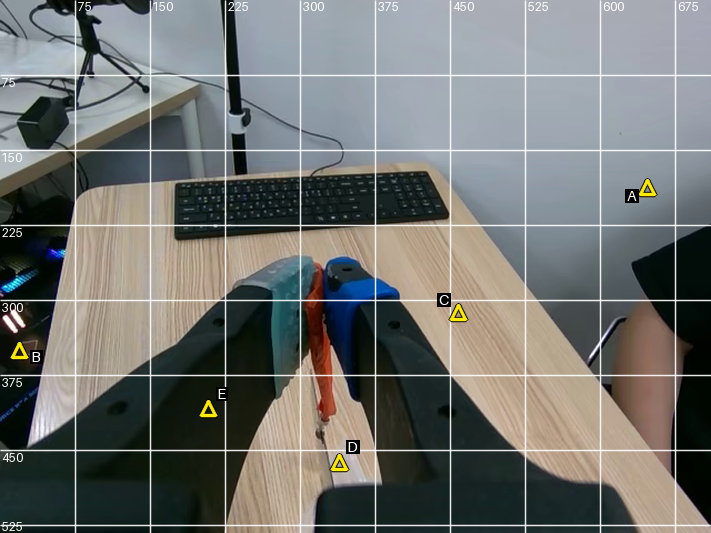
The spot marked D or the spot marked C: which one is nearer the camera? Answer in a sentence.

Comparing the spot marked D with the spot marked C, the nearer to the camera is the spot marked D.

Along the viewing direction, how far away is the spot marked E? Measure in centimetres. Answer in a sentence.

Measured from the camera, the spot marked E is 7.7 cm away.

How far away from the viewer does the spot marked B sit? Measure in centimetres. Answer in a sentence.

The camera is separated from the spot marked B by 82.5 cm.

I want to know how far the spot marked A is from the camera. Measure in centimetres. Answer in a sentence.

From the lens, the spot marked A is about 70.6 cm away.

